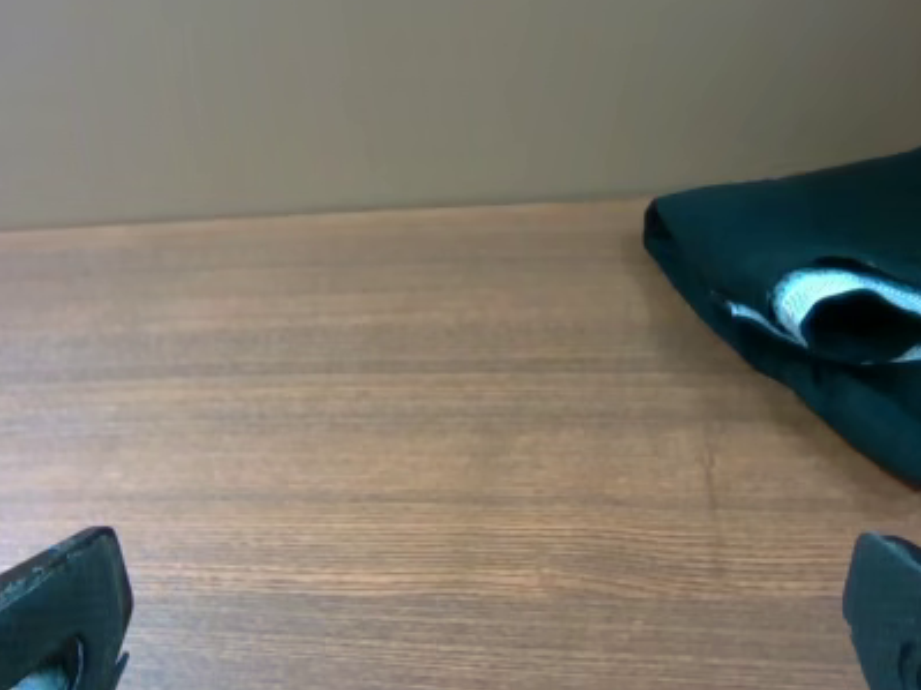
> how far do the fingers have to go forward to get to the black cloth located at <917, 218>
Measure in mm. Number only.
345
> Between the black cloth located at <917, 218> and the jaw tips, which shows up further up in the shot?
the black cloth located at <917, 218>
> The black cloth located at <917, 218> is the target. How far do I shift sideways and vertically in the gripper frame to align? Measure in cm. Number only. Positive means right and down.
+24.0, +7.0
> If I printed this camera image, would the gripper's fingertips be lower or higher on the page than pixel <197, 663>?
higher
